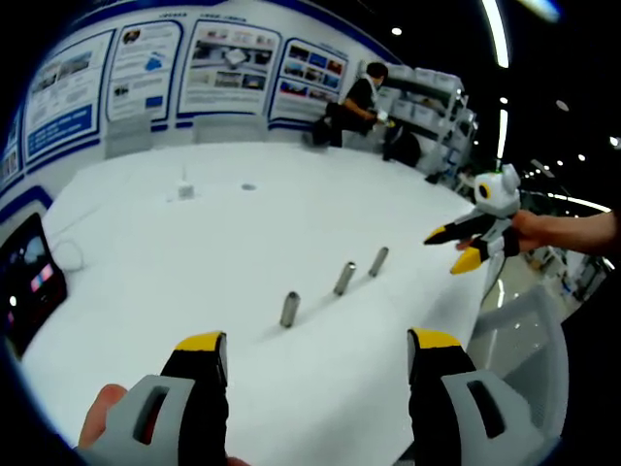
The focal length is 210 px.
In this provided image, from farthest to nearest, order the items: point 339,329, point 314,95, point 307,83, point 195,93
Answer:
point 314,95 > point 307,83 > point 195,93 > point 339,329

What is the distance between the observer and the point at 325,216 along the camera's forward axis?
0.481 meters

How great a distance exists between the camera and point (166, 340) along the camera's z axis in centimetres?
16.8

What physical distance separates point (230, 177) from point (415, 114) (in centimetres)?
250.6

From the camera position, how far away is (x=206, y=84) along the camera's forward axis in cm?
135.8

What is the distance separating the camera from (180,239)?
0.996 ft

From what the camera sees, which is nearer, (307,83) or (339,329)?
(339,329)

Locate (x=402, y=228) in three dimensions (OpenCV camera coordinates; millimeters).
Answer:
(246, -25, 535)

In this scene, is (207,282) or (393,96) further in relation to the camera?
(393,96)

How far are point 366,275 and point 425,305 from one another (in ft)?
0.403

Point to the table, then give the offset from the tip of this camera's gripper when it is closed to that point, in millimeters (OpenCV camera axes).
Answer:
(320,209), offset (14, -129, 390)

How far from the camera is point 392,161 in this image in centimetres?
160.5

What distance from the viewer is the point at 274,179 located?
23.78 inches

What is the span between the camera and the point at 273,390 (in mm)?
164

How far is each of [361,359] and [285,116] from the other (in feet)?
8.268

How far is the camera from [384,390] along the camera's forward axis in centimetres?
18.1

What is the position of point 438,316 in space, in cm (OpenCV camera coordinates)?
(21.7, 13.6, 29.2)

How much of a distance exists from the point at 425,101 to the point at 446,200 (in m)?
3.010
